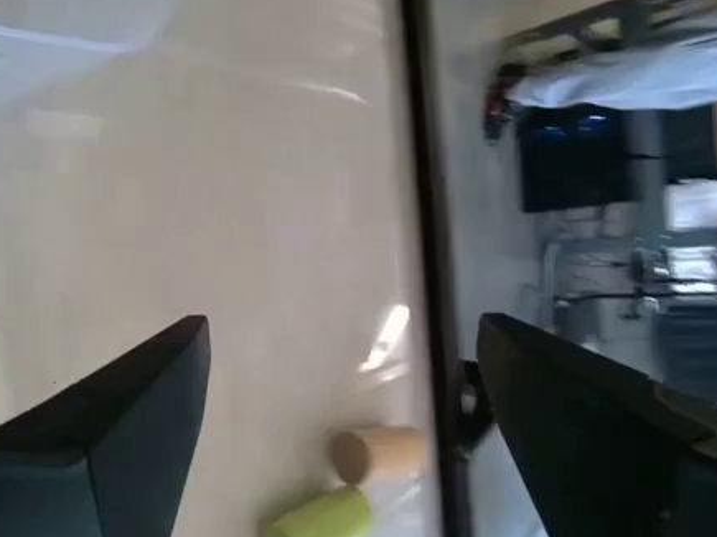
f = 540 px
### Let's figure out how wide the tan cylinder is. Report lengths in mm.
33

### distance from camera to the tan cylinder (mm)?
307

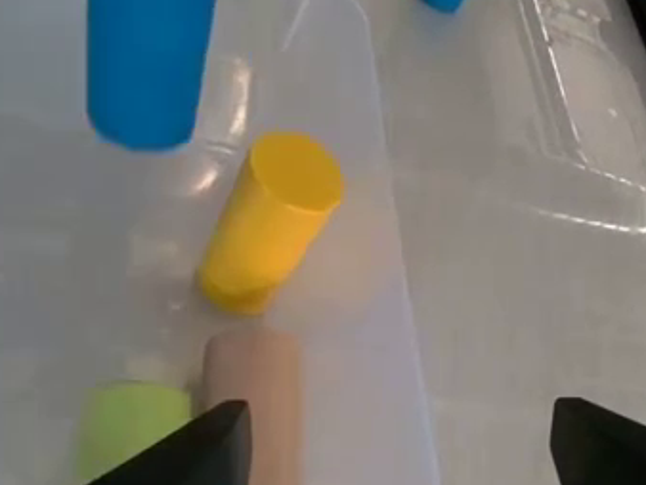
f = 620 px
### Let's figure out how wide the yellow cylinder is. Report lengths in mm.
29

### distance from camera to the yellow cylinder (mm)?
180

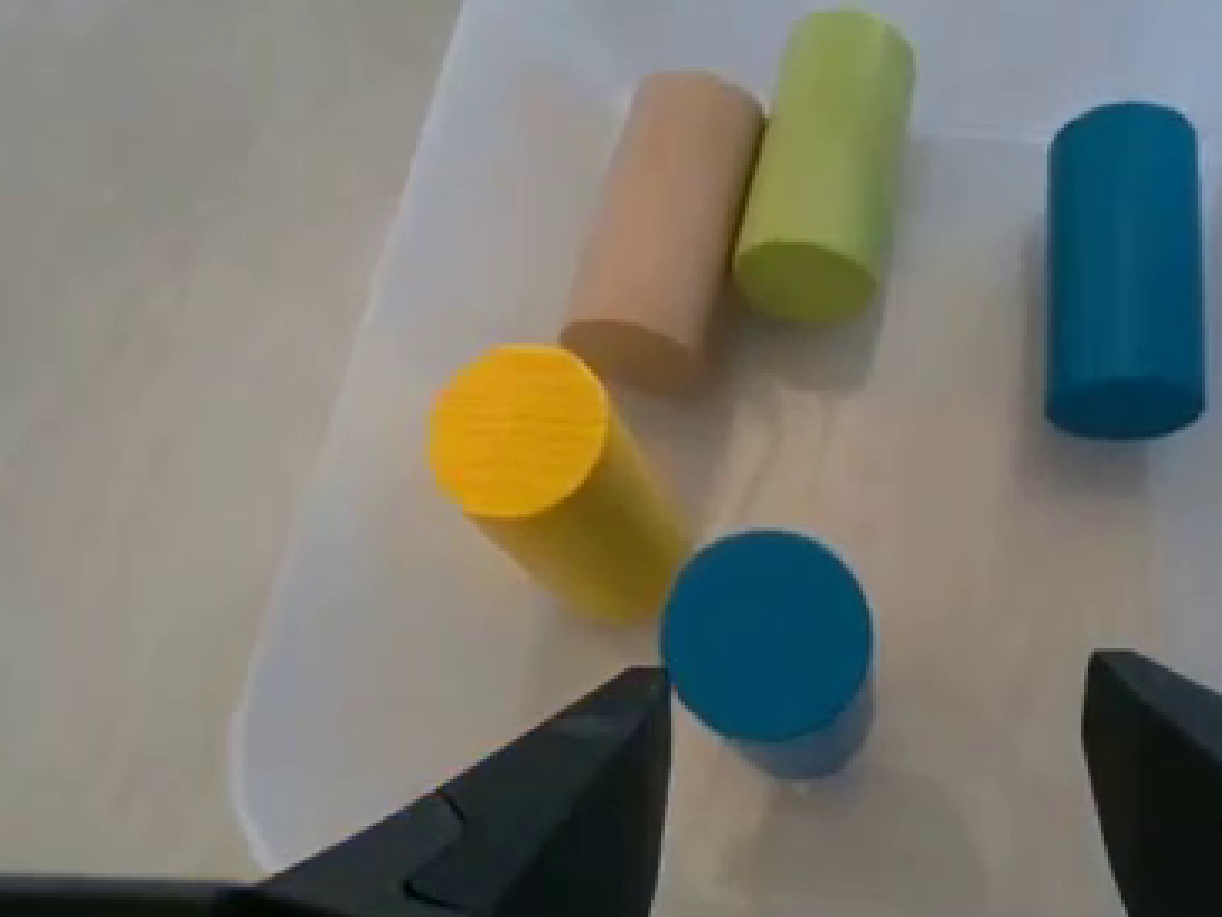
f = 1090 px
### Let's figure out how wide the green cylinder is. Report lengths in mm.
27

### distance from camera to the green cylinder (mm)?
212

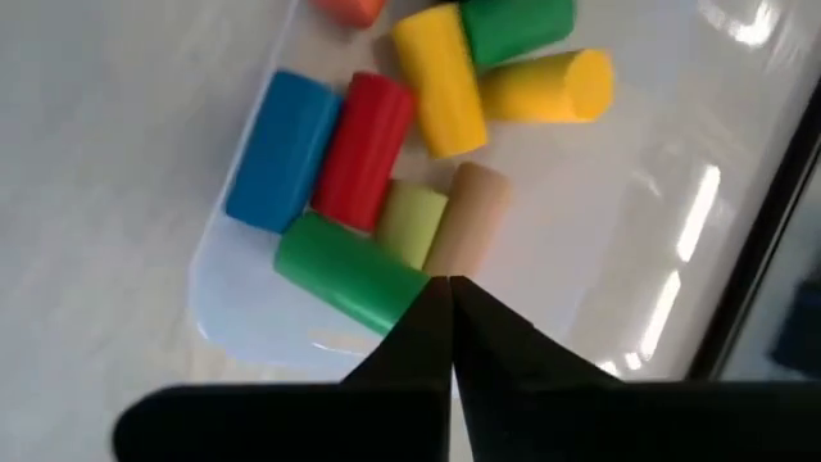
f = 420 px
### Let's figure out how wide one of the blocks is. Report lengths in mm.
27

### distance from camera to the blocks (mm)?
169

